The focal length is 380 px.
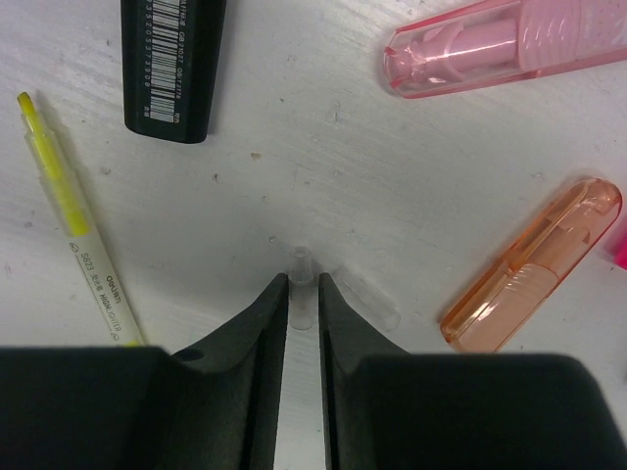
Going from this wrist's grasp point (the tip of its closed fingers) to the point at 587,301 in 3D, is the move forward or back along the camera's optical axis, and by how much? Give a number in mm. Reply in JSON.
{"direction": "forward", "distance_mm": 20}

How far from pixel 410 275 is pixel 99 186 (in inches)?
4.68

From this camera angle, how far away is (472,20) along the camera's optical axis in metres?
0.105

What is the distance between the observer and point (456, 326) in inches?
6.14

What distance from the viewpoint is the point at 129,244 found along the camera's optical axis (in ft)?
0.455

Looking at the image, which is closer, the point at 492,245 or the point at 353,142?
the point at 353,142

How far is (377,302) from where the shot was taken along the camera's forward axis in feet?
0.521

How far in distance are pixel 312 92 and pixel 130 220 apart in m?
0.077

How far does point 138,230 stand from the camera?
13.6cm

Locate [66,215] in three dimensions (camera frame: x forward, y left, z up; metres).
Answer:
(0.126, 0.085, 0.007)

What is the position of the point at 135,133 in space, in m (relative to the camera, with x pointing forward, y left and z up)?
(0.122, 0.059, 0.033)

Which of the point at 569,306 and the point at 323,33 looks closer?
the point at 323,33

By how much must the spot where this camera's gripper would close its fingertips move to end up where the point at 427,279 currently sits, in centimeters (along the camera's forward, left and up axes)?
(0.8, -5.2, 0.7)

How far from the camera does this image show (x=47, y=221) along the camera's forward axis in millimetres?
132

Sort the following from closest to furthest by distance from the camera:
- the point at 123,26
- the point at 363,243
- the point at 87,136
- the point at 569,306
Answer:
the point at 123,26 → the point at 87,136 → the point at 363,243 → the point at 569,306

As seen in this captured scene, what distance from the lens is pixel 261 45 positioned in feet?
0.371

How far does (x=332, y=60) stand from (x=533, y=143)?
0.249ft

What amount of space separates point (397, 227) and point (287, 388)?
9.2 cm

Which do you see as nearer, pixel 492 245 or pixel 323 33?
pixel 323 33

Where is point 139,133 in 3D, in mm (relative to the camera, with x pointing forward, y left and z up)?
(112, 53, 31)

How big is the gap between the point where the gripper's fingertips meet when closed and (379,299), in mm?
34

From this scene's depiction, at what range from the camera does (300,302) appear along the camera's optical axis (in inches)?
6.12

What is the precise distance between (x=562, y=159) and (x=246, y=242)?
0.119 m

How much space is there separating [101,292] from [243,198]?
2.51 inches

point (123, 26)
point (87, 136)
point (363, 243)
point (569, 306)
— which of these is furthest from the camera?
point (569, 306)

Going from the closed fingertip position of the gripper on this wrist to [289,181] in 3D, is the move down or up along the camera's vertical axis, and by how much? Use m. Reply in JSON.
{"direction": "up", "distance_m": 0.044}

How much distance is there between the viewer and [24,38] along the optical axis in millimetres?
108
